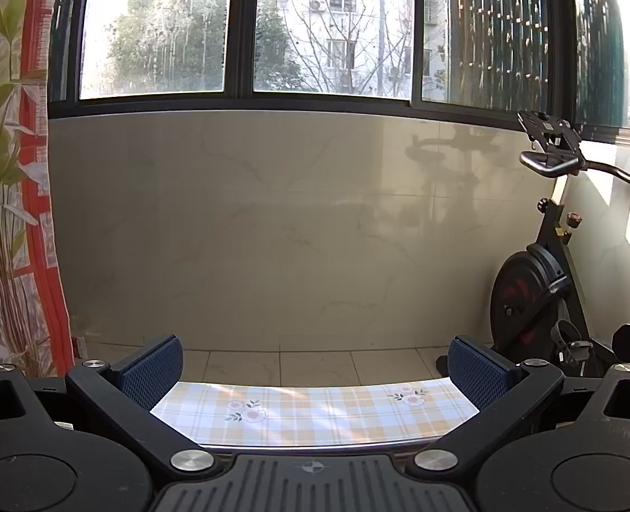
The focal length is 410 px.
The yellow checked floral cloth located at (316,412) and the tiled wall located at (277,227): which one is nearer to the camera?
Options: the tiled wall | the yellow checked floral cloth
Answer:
the yellow checked floral cloth
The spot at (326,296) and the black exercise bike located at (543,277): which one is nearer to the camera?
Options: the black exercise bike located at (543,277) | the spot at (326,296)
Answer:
the black exercise bike located at (543,277)
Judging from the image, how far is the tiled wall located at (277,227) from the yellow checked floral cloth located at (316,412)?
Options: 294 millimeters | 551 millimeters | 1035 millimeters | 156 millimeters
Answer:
1035 millimeters
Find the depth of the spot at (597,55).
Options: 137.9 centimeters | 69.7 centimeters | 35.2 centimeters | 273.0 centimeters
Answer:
137.9 centimeters
